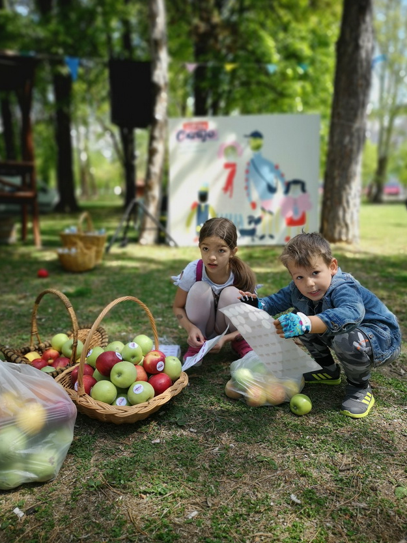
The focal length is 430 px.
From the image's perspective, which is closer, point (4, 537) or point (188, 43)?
point (4, 537)

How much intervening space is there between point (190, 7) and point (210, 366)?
47.4 ft

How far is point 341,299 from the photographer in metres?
2.15

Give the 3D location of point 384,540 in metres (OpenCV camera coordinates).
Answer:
(0.66, 0.98, 1.56)

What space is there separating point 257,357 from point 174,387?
22.4 inches

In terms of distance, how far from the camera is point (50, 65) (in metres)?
12.6

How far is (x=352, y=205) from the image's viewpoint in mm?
7086

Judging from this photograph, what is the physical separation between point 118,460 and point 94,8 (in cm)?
1474

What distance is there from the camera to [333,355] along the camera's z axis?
3138 mm

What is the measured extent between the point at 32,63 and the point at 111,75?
133 centimetres

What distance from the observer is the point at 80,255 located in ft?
19.0

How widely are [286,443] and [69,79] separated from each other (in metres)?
14.7

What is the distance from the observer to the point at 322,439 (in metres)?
2.14

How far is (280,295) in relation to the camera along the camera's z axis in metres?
2.61

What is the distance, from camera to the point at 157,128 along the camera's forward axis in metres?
7.83

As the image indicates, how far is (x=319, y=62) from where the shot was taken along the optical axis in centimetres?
1394

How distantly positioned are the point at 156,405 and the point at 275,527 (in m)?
0.80

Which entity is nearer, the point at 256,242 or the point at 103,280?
the point at 103,280

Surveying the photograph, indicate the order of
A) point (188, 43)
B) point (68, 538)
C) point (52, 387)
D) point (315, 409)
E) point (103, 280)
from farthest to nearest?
1. point (188, 43)
2. point (103, 280)
3. point (315, 409)
4. point (52, 387)
5. point (68, 538)

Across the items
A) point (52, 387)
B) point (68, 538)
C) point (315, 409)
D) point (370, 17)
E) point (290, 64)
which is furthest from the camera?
point (290, 64)

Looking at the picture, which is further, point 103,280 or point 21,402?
point 103,280

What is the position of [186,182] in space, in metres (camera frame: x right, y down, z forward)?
(-0.30, -1.57, 7.59)

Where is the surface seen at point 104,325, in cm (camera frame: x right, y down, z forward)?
(-88, 48, 380)
